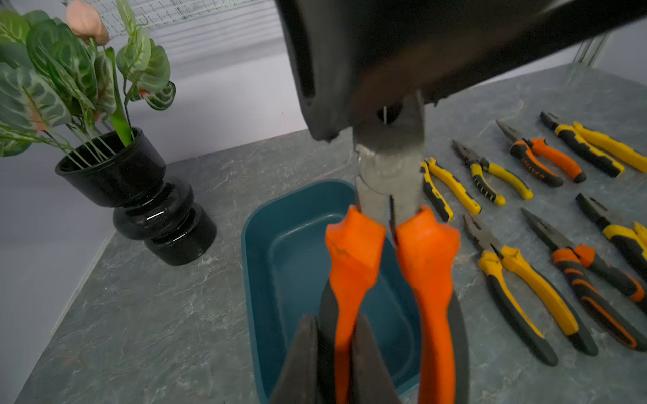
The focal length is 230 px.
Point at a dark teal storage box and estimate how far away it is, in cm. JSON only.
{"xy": [286, 258], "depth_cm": 33.4}
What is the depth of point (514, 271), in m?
0.267
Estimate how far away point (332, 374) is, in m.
0.074
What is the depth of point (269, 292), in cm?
29.2
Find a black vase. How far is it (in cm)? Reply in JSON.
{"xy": [158, 215], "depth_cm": 30.9}
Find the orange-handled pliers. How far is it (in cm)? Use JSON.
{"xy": [358, 240], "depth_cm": 7.2}
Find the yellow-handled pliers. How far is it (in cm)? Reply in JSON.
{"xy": [475, 160], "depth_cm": 38.5}
